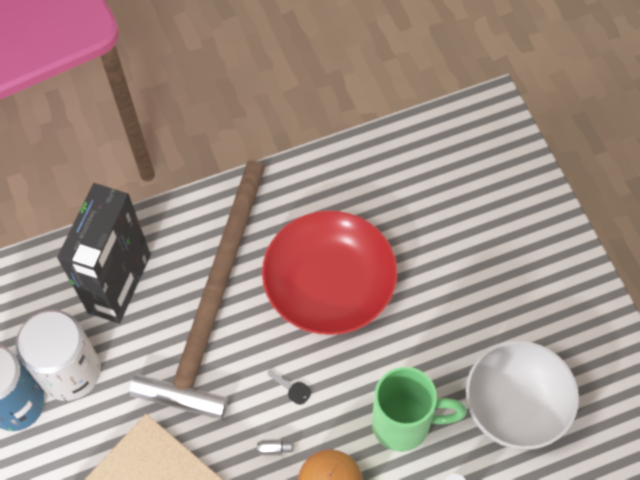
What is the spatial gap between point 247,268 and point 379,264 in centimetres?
16.2

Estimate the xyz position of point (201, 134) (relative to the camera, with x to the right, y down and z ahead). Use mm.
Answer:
(-230, -204, 2192)

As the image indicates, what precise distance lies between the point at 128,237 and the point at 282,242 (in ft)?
0.639

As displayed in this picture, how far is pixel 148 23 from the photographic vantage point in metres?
2.304

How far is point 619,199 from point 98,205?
1.189 m

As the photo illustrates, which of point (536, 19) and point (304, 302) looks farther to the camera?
point (536, 19)

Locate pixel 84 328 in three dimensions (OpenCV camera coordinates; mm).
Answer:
(-284, 107, 1363)

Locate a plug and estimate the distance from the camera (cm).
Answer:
(274, 447), 128.0 cm

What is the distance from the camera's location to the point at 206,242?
140.9 centimetres

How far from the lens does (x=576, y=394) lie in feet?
4.181

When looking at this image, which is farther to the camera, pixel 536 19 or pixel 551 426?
pixel 536 19

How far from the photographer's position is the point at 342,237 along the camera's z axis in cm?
139.9

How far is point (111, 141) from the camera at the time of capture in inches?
86.17

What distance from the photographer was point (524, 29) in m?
2.285

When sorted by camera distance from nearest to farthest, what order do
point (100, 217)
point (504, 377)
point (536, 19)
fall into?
point (100, 217), point (504, 377), point (536, 19)

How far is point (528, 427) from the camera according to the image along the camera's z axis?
1299mm

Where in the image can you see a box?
(105, 253)

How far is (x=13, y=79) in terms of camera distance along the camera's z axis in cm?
170.6

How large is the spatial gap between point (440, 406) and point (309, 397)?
172 mm
